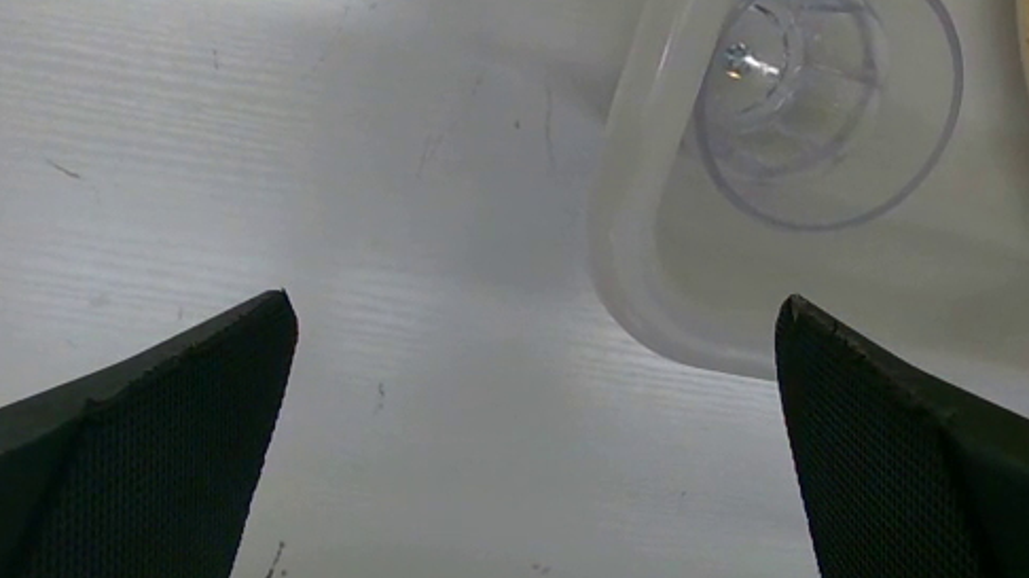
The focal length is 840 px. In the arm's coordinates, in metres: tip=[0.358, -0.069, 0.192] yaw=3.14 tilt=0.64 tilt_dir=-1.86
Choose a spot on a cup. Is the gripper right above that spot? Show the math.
Cup: at (828, 87)
Where the gripper would land: (456, 133)
Error right in the picture ≈ 0.151 m
Error up in the picture ≈ 0.014 m
Picture right, in the arm's axes = (cos(yaw), sin(yaw)) = (cos(3.14), sin(3.14)) = (-1.000, 0.002)
Picture up, in the arm's axes = (-sin(yaw), cos(yaw)) = (-0.002, -1.000)
Move = error right * picture right + error up * picture up = 0.151 * (-1.000, 0.002) + 0.014 * (-0.002, -1.000) = (-0.151, -0.014) m
Goal = tip + move = (0.358, -0.069) + (-0.151, -0.014) = (0.207, -0.083) m
Distance to move = sqrt((-0.151)^2 + (-0.014)^2) = 0.152 m
Lined up (within 0.02 m)? 0.152 >= 0.02, so no
